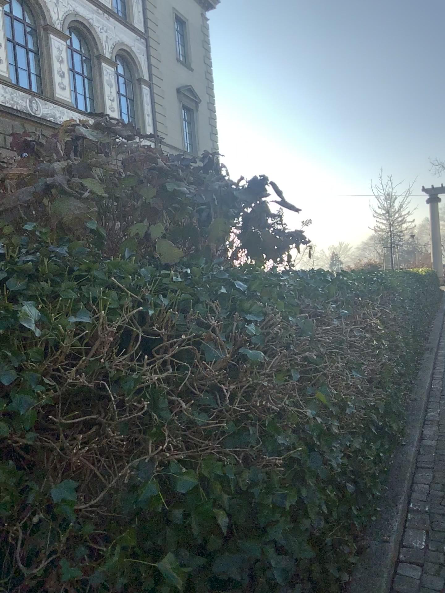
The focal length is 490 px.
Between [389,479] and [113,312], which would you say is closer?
[113,312]

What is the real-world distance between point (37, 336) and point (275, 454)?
0.88m

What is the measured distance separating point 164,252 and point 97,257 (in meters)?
0.29

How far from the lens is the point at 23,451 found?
4.90 feet

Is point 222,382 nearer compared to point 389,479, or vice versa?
point 222,382

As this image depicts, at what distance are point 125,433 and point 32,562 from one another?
385 millimetres

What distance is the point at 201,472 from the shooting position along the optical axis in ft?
4.48

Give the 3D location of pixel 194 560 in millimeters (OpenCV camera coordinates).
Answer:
(-72, 724, 1314)

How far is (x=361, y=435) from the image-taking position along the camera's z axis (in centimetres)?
268

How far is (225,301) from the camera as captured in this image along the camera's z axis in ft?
6.05

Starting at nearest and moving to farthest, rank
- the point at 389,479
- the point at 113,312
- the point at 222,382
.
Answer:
the point at 113,312, the point at 222,382, the point at 389,479

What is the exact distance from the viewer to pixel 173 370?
1.74m

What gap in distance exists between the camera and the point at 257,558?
147cm

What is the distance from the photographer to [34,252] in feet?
5.15

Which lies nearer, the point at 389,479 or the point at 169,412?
the point at 169,412

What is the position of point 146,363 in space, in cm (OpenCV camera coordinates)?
(-24, 23, 157)

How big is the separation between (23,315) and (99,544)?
677 millimetres

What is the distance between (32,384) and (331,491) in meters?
1.36

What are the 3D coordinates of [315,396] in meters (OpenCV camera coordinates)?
(0.38, 0.43, 1.99)

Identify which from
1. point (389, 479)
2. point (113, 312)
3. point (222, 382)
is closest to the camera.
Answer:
point (113, 312)

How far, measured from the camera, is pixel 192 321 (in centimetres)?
169

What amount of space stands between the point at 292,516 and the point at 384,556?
1245mm

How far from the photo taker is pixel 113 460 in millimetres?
1507
